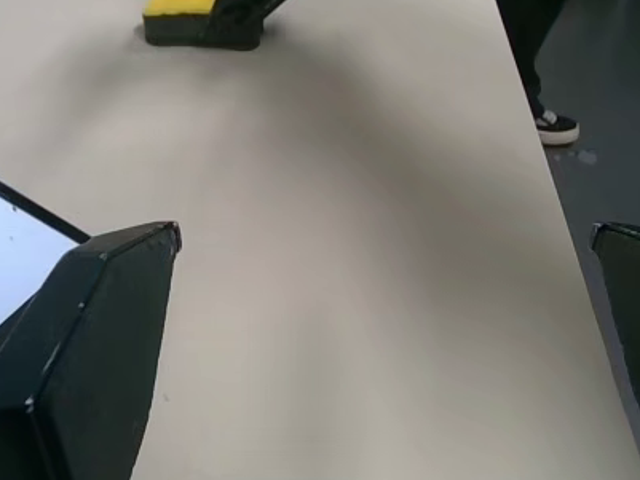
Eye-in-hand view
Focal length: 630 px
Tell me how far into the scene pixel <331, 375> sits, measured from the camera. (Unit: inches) approximately 8.5 in
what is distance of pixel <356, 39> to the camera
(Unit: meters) approximately 0.388 m
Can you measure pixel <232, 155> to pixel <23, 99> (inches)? approximately 4.9 in
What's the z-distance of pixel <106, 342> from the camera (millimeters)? approximately 72 mm
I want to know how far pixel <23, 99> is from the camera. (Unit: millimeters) approximately 330 mm
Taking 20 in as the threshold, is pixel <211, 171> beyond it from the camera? nope
